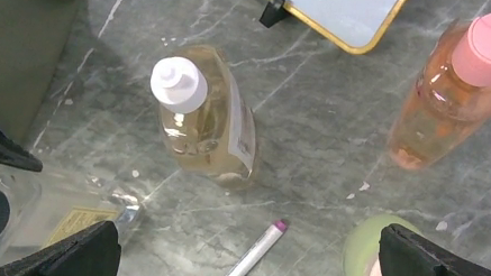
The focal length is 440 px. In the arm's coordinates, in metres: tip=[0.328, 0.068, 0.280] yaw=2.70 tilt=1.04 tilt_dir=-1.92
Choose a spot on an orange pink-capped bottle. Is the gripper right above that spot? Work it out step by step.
Orange pink-capped bottle: pixel (471, 74)
Going straight down, the gripper lands at: (305, 239)
Error right in the image ≈ 0.100 m
Error up in the image ≈ 0.086 m
Image right, in the arm's axes = (cos(yaw), sin(yaw)) = (cos(2.70), sin(2.70)) = (-0.904, 0.427)
Image up, in the arm's axes = (-sin(yaw), cos(yaw)) = (-0.427, -0.904)
Move = error right × image right + error up × image up = 0.100 × (-0.904, 0.427) + 0.086 × (-0.427, -0.904) = (-0.127, -0.035) m
New position = tip + move = (0.328, 0.068) + (-0.127, -0.035) = (0.201, 0.033) m
Distance to move = √((-0.127)² + (-0.035)²) = 0.132 m
Lined up (within 0.02 m)? 0.132 ≥ 0.02, so no
